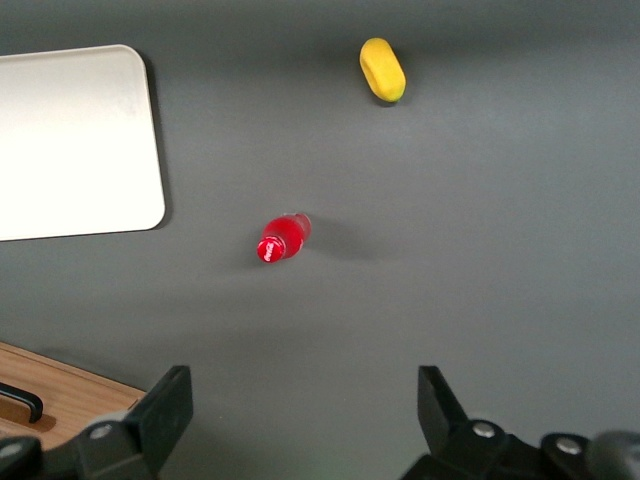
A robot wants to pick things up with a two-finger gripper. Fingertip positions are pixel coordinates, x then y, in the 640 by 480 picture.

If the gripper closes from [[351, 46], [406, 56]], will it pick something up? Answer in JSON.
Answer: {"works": true}

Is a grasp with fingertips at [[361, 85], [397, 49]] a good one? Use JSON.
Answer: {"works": true}

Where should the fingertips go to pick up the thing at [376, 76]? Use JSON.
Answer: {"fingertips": [[359, 83], [402, 61]]}

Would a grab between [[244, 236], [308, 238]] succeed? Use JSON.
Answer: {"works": true}

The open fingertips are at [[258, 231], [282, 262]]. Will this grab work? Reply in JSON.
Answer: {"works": true}

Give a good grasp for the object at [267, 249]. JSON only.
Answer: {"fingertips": [[278, 212], [288, 272]]}

